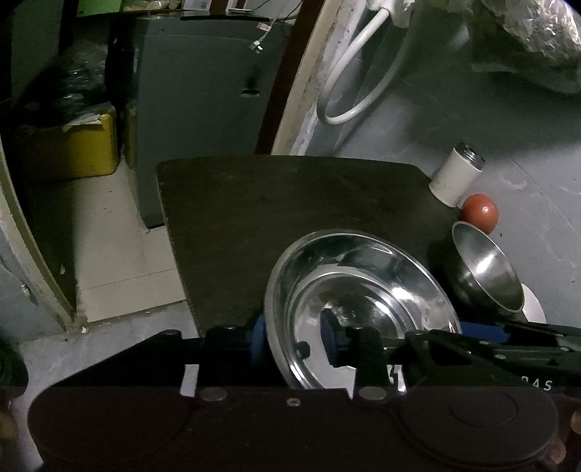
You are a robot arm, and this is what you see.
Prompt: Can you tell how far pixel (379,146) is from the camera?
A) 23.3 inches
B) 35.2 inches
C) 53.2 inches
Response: A

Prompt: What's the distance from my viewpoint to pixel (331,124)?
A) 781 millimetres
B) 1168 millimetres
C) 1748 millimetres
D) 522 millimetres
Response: D

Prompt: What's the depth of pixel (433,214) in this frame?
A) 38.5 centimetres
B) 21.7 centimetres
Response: A

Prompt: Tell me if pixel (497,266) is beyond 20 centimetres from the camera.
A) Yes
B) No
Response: A

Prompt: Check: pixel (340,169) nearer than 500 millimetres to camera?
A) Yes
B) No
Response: A

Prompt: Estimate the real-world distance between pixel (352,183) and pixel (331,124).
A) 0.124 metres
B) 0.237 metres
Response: B

